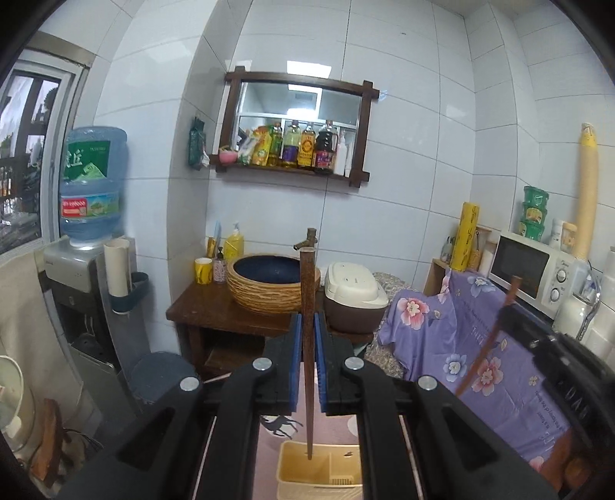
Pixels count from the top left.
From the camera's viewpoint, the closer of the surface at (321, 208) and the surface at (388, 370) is the surface at (388, 370).
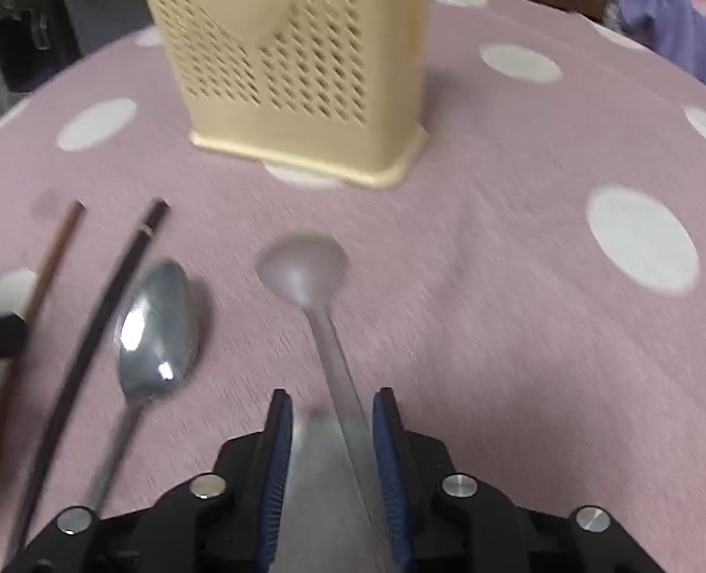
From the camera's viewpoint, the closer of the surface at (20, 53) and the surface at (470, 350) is the surface at (470, 350).
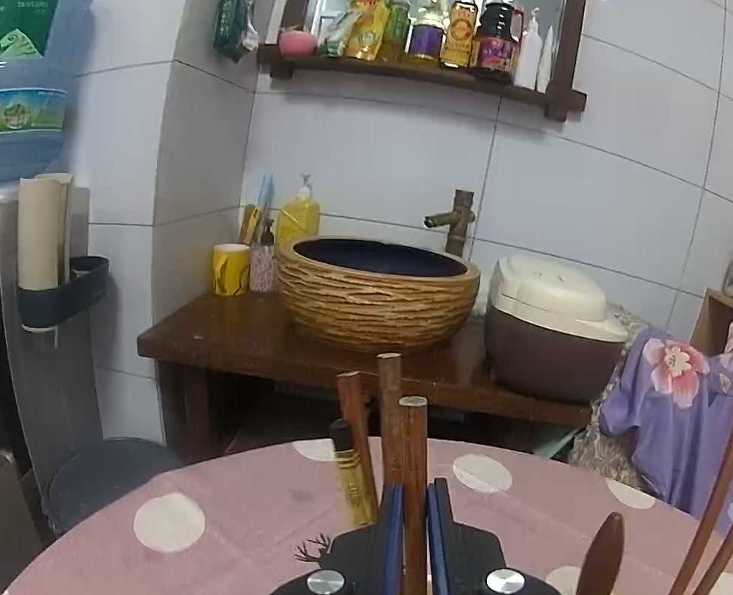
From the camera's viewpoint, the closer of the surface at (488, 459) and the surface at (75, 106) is the surface at (488, 459).
